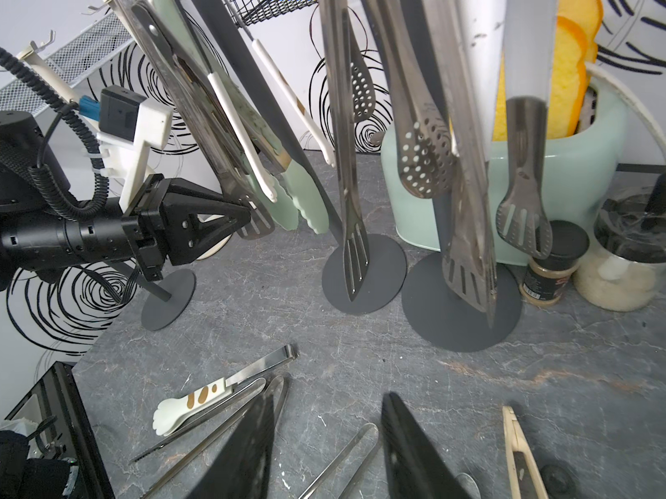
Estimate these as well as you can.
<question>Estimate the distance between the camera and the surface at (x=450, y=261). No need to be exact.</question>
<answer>9 inches from the camera.</answer>
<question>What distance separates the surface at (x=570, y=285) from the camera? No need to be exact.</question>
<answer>About 13 inches.</answer>
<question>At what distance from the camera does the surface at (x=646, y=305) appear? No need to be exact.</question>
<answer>I'd say 12 inches.</answer>
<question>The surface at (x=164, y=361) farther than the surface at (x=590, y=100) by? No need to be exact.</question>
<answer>The surface at (x=164, y=361) is 10 inches farther back.</answer>
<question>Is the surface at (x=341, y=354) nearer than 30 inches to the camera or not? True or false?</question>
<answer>true</answer>
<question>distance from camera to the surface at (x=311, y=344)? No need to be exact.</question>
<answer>It's about 16 inches away.</answer>
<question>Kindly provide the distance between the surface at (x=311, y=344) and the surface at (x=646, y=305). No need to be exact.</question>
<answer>I'd say 15 inches.</answer>
